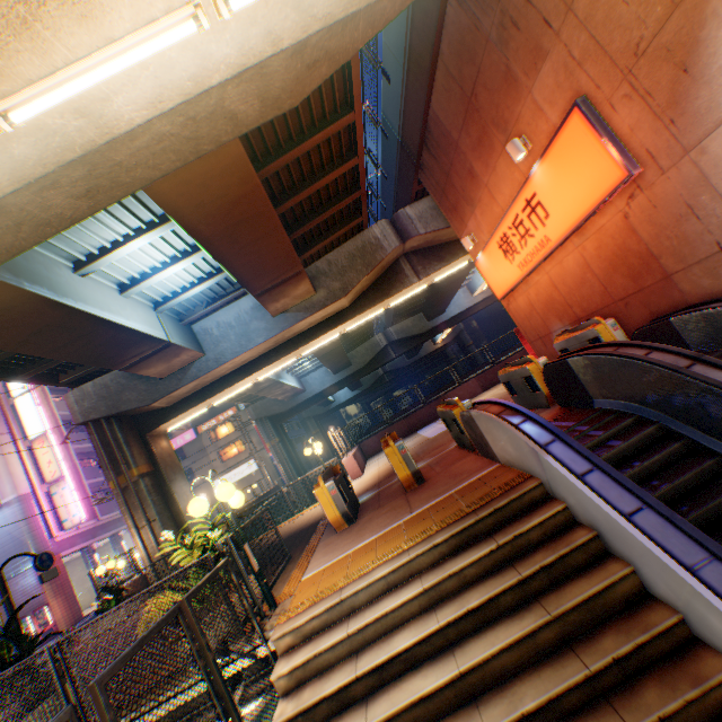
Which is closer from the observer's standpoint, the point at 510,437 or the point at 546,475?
the point at 546,475

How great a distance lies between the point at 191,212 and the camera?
8039 millimetres

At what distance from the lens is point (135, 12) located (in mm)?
3473

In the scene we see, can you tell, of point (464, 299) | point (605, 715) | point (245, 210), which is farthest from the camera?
point (464, 299)

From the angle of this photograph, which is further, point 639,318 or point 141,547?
point 141,547

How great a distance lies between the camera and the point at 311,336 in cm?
1680

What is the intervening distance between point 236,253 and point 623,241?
925 centimetres

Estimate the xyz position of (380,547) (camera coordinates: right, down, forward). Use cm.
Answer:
(30, 281, 543)

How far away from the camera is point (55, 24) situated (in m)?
3.26

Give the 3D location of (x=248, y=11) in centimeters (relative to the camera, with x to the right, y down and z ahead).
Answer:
(-122, -380, 393)

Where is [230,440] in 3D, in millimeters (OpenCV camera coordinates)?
(-17607, 10747, 48781)

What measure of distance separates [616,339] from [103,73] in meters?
9.67

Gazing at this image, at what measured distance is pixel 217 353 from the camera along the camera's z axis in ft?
50.5

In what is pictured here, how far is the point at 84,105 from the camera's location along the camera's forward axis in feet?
12.9

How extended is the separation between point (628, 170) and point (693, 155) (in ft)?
2.86

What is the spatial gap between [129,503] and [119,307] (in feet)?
29.3

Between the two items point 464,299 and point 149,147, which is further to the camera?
point 464,299

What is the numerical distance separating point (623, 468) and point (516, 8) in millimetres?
8074

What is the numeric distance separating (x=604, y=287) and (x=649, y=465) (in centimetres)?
490

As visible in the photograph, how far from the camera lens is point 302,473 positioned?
3728 centimetres

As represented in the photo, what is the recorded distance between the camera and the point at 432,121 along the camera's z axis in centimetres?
1094

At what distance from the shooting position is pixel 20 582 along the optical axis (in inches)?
899

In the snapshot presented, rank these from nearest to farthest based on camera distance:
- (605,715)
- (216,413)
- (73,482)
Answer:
(605,715) < (73,482) < (216,413)
